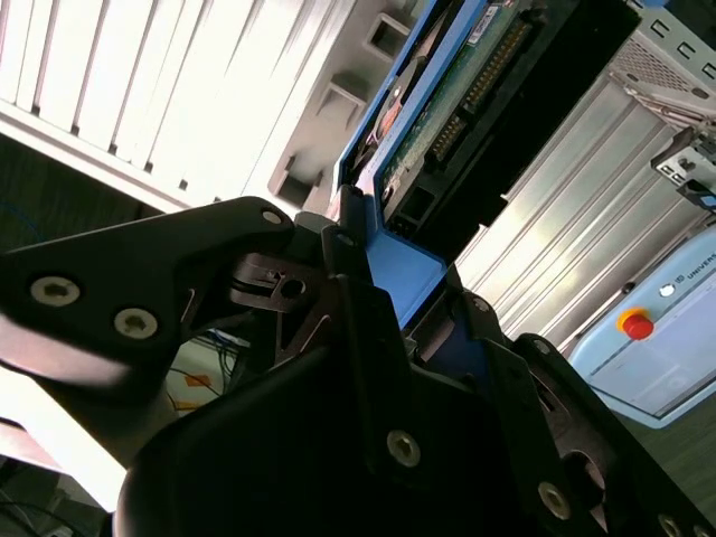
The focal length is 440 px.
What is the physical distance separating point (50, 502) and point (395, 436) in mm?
2533

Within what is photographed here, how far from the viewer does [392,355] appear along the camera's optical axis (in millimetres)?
84

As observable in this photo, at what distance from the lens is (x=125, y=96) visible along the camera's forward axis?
0.442 meters

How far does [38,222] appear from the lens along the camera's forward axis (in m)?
1.427

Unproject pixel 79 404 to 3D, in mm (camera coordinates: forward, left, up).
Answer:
(66, 42, -21)

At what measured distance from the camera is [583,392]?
0.112m

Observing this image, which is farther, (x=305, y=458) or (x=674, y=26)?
(x=674, y=26)

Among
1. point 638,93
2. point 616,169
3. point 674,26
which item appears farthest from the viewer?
point 616,169

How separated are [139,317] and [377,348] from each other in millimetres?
42

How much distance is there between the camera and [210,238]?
94mm

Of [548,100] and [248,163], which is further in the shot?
[248,163]

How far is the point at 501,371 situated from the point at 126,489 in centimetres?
7.3

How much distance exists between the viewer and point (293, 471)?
2.47 inches

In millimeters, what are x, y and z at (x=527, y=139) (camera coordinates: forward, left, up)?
(117, -45, 34)

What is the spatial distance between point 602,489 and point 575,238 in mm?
467

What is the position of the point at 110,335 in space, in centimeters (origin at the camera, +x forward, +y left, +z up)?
(6.6, 3.7, -1.0)

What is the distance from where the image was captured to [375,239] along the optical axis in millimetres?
130

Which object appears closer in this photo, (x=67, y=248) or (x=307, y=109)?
(x=67, y=248)

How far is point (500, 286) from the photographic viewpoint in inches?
21.56

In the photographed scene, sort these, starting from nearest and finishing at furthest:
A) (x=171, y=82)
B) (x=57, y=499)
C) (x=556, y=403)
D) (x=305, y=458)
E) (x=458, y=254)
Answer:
(x=305, y=458), (x=556, y=403), (x=458, y=254), (x=171, y=82), (x=57, y=499)

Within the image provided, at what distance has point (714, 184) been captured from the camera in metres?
0.338

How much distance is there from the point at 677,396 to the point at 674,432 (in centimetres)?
172.1

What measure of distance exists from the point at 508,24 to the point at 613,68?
0.330 meters
